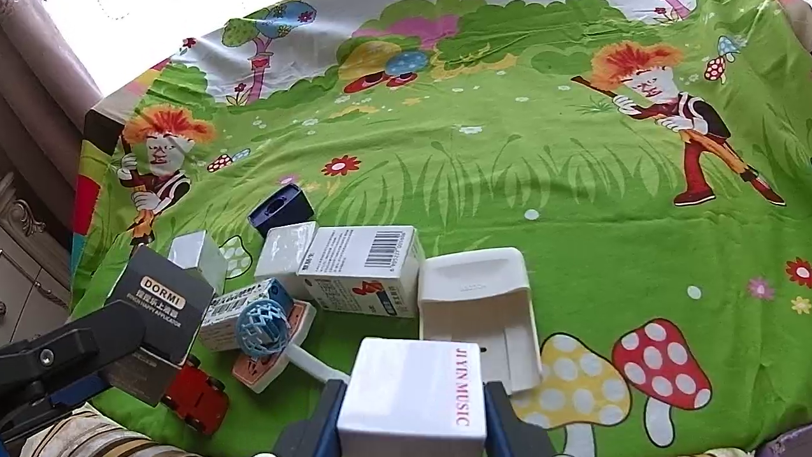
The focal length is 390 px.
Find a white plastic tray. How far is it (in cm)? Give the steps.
Position in the image: (476, 298)
Opposite edges: (420, 333), (534, 316)
Apparent size = sqrt((534 - 420)**2 + (333 - 316)**2) = 115 px
Physical size ~ 6.4 cm
Distance = focal length * physical size / apparent size = 390 * 6.4 / 115 = 21.7 cm
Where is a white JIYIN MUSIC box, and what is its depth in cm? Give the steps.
Position in the image: (410, 414)
Opposite edges: (338, 418), (485, 425)
Apparent size = sqrt((485 - 338)**2 + (425 - 418)**2) = 147 px
Physical size ~ 3.9 cm
Distance = focal length * physical size / apparent size = 390 * 3.9 / 147 = 10.3 cm
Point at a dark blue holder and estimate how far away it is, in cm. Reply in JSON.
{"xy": [283, 208], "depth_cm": 29.7}
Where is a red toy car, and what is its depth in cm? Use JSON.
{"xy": [197, 398], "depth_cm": 21.2}
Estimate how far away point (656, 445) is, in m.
0.158
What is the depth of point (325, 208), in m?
0.323
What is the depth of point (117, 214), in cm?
37.5
